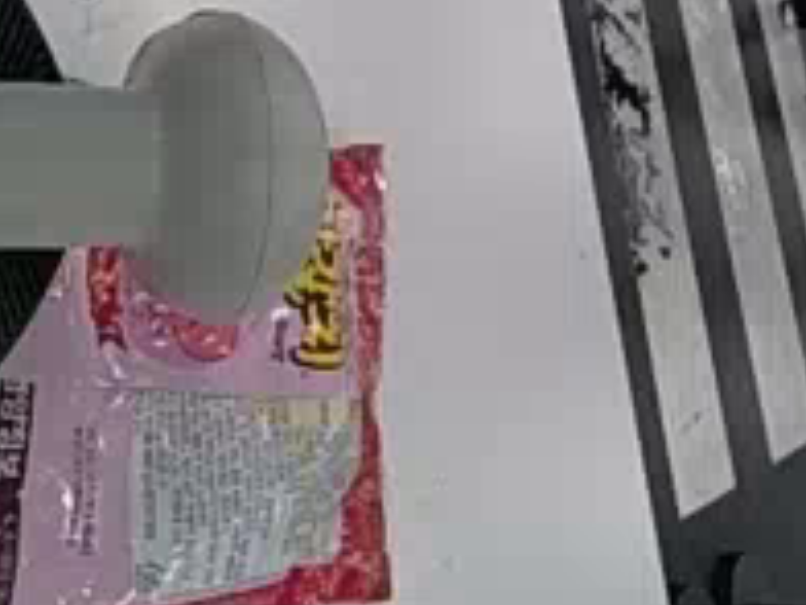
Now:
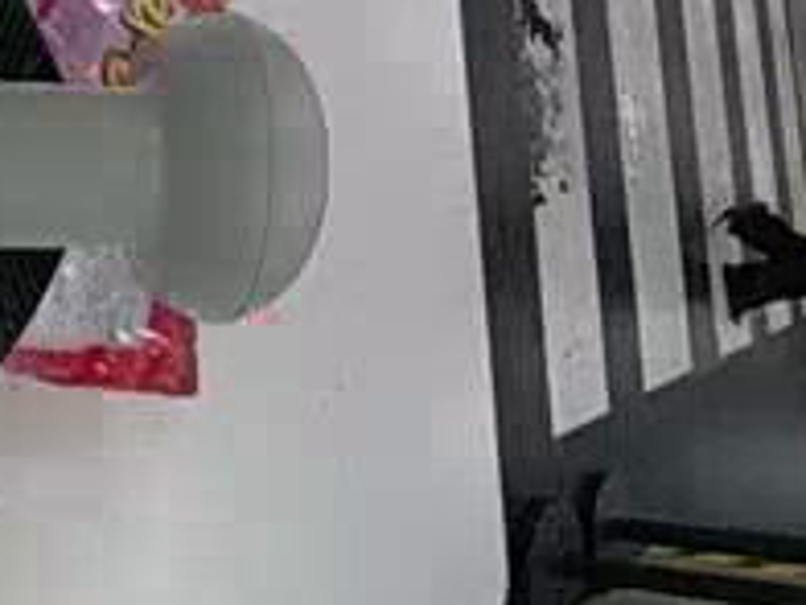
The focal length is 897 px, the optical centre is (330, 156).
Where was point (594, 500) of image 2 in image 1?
[729, 585]
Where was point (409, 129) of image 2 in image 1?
[547, 258]
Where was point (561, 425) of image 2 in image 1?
[687, 506]
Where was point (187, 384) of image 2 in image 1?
[382, 588]
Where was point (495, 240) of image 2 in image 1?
hidden
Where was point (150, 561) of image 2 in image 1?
out of view
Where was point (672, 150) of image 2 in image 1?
[774, 202]
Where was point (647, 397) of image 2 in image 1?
[776, 467]
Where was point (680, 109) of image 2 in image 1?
[778, 159]
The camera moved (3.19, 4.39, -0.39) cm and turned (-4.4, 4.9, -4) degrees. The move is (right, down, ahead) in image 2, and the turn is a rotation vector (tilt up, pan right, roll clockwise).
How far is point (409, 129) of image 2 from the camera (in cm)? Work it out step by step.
In image 1: (547, 258)
Lens distortion: small
Corrected for the turn = (547, 258) rotated by (4.4, -4.9, 4) degrees = (461, 199)
Shift in y = 199 - 129 = 70 px
Pixels from centre = 199 - 156 = 43 px
Depth = (focal length × move down - pixels from centre × move ahead) / shift = (897 × 4.39 - 43 × (-0.39)) / 70 = (3937.83 - (-16.77)) / 70 = 3954.6 / 70 = 56.5 cm
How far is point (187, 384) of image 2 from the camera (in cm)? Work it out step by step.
In image 1: (382, 588)
Lens distortion: small
Corrected for the turn = (382, 588) rotated by (4.4, -4.9, 4) degrees = (278, 506)
Shift in y = 506 - 384 = 122 px
Pixels from centre = 506 - 156 = 350 px
Depth = (focal length × move down - pixels from centre × move ahead) / shift = (897 × 4.39 - 350 × (-0.39)) / 122 = (3937.83 - (-136.5)) / 122 = 4074.33 / 122 = 33.4 cm
